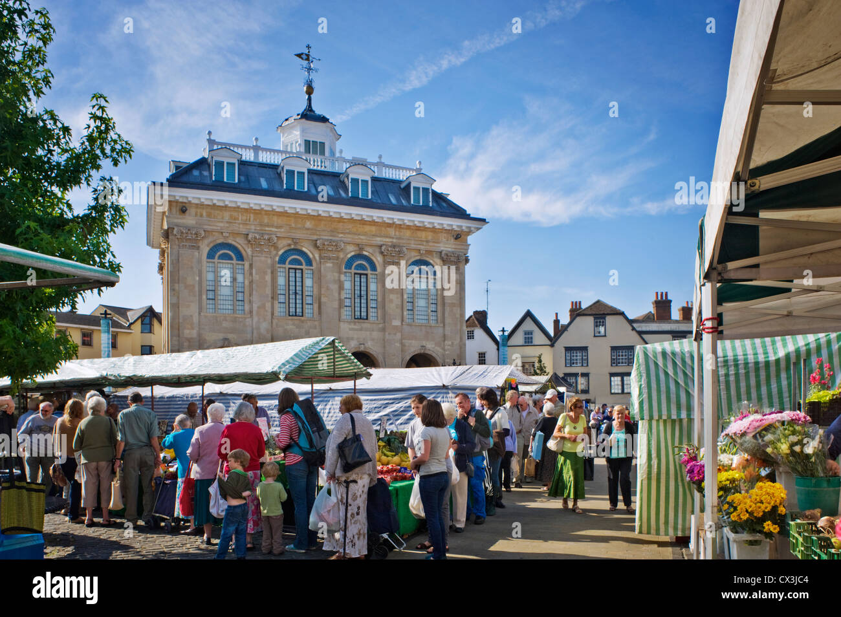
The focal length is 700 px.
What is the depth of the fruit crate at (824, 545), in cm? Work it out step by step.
Edges: (812, 551), (840, 551)
True size ≈ 17.0 cm
Size in pixels = 840 − 812 = 28 px
Distance from the camera = focal length × true size / size in pixels = 700 × 17.0 / 28 = 425.0 cm
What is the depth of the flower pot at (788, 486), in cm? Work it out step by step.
Edges: (783, 467), (790, 511)
True size ≈ 33.7 cm
Size in pixels = √((790 − 783)² + (511 − 467)²) = 45 px
Distance from the camera = focal length × true size / size in pixels = 700 × 33.7 / 45 = 524.2 cm
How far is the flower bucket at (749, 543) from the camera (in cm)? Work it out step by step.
Edges: (726, 541), (770, 541)
True size ≈ 32.0 cm
Size in pixels = 770 − 726 = 44 px
Distance from the camera = focal length × true size / size in pixels = 700 × 32.0 / 44 = 509.1 cm
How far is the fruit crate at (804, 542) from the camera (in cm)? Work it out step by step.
Edges: (803, 520), (803, 559)
True size ≈ 24.8 cm
Size in pixels = 559 − 520 = 39 px
Distance from the camera = focal length × true size / size in pixels = 700 × 24.8 / 39 = 445.1 cm
